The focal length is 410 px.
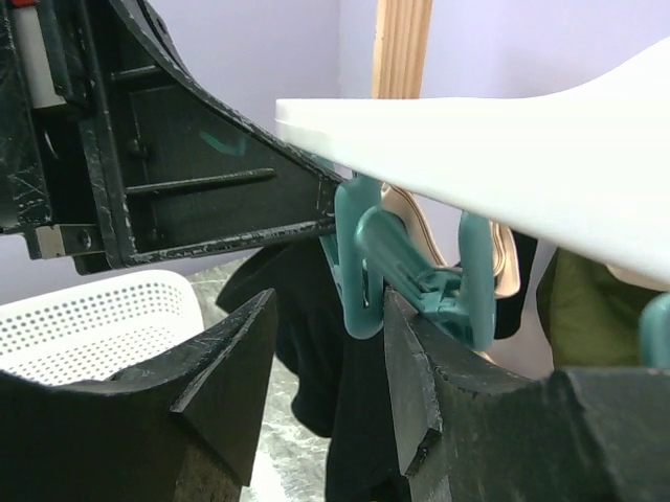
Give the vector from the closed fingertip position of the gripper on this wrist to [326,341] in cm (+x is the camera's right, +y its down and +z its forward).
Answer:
(-0.5, 3.7, 9.7)

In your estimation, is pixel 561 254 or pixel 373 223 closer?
pixel 373 223

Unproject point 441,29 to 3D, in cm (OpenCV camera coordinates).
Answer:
(11.8, -26.5, 49.3)

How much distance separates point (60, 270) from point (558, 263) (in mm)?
709

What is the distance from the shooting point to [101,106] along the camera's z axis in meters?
0.129

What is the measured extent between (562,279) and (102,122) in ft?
1.277

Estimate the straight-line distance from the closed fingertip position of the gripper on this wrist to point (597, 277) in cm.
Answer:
31.0

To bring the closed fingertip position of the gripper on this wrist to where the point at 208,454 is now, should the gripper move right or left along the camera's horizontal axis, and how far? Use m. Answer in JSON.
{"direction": "left", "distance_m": 0.020}

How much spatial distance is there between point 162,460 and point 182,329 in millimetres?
631

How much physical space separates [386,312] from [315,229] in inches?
1.48

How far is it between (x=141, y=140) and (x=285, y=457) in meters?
0.463

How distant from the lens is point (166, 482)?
0.066 metres

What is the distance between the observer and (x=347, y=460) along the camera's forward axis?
278mm

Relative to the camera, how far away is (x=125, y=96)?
0.452 ft

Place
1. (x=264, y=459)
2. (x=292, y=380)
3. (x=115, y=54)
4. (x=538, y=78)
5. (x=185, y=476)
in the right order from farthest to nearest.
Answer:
(x=292, y=380) > (x=264, y=459) > (x=538, y=78) > (x=115, y=54) > (x=185, y=476)

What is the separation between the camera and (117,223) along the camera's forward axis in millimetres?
132

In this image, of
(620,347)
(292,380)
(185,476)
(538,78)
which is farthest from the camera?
(292,380)

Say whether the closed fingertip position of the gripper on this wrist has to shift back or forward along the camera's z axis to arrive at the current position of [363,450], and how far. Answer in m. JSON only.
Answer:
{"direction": "forward", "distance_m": 0.126}

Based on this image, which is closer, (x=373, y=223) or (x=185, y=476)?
(x=185, y=476)

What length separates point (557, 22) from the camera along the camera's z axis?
0.374 metres

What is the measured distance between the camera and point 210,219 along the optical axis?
0.145 m

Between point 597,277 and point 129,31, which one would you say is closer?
point 129,31

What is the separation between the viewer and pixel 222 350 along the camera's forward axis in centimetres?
9.0

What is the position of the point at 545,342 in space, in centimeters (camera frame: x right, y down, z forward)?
(23.7, 11.0, 47.8)

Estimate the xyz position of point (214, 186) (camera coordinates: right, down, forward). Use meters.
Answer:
(-0.045, -0.022, 0.143)

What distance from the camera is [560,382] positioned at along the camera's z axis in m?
0.034

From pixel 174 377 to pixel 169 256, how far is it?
0.236ft
